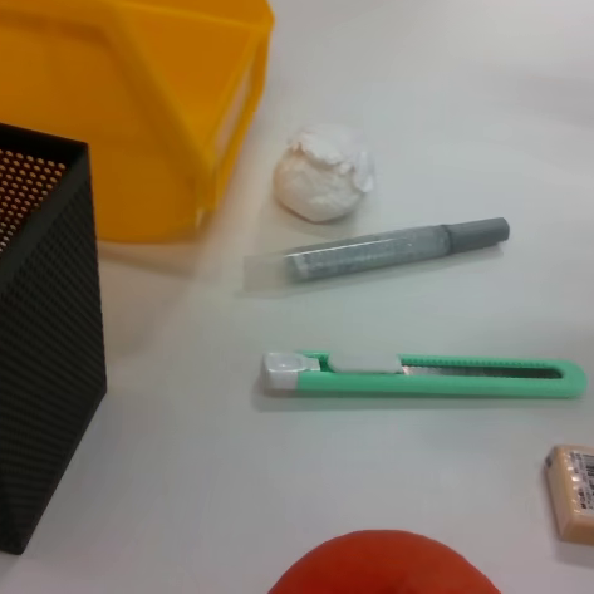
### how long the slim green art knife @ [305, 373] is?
Maybe 5.0 in.

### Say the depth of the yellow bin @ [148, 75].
Roughly 10.5 in.

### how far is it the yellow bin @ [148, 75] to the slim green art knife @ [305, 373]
Approximately 4.7 in.

